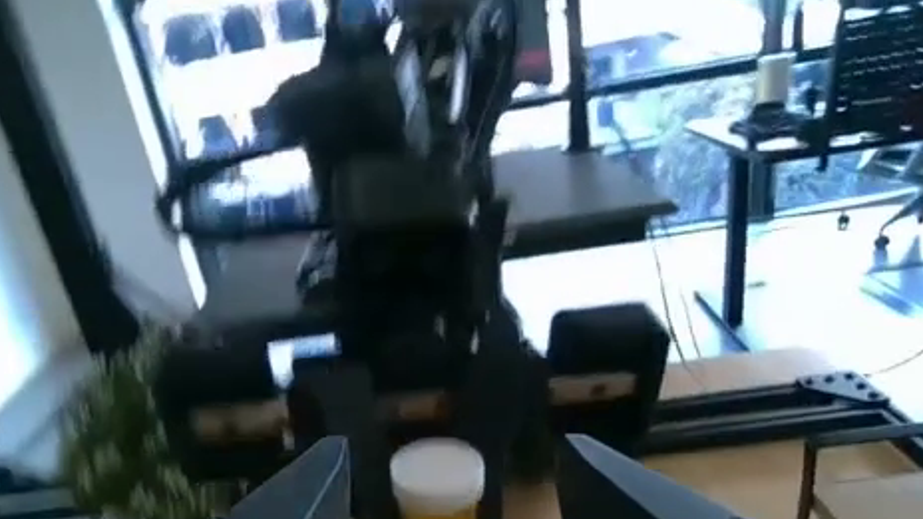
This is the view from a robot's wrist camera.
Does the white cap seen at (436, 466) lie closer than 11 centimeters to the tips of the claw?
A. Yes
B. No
A
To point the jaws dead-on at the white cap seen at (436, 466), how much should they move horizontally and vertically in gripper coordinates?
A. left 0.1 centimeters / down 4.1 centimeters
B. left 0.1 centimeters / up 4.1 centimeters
A
